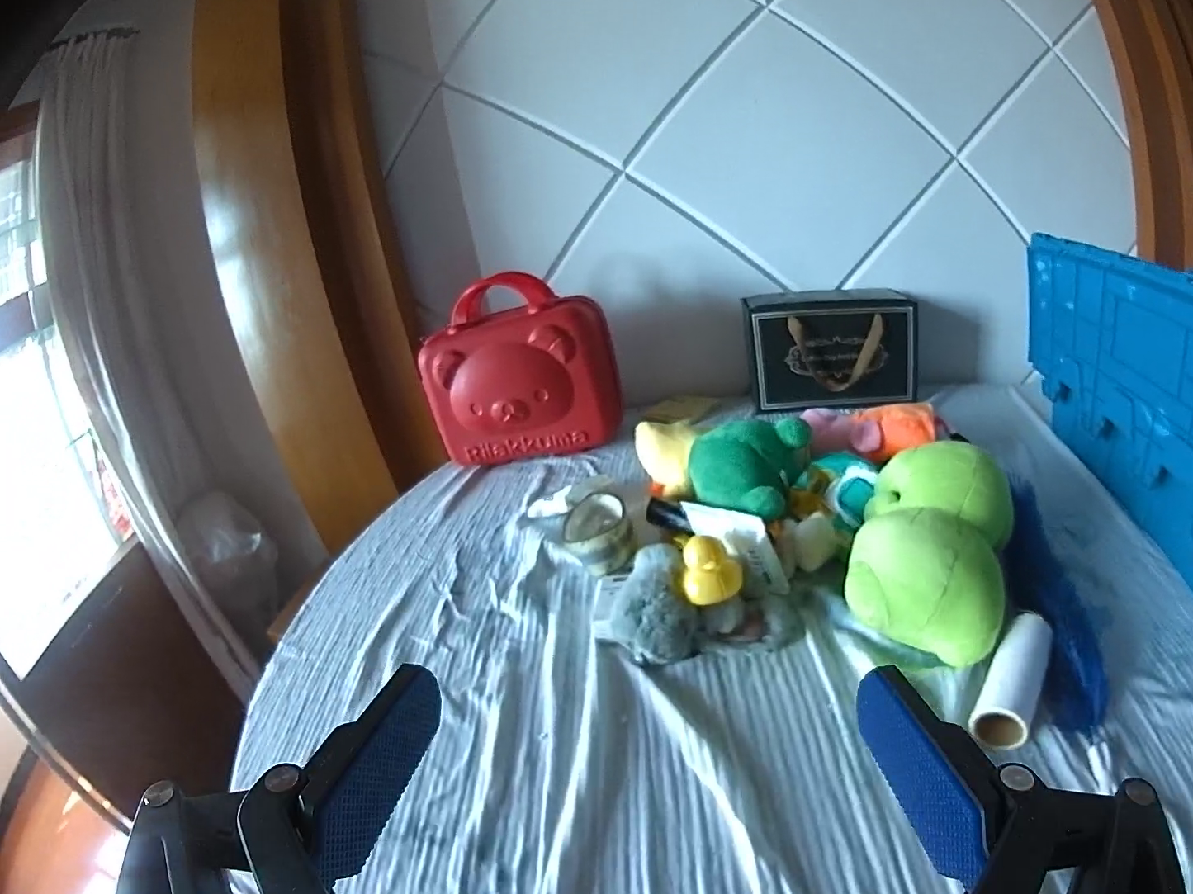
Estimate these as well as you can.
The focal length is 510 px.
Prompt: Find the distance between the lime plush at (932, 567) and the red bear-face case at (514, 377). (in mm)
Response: Approximately 598 mm.

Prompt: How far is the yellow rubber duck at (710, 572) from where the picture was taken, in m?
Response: Approximately 0.380 m.

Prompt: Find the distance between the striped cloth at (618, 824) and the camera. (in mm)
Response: Approximately 297 mm.

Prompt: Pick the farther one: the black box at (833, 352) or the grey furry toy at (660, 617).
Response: The black box.

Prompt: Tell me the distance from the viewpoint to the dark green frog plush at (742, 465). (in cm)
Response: Approximately 51.2 cm.

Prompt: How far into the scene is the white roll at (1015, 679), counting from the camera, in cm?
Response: Approximately 27.6 cm.

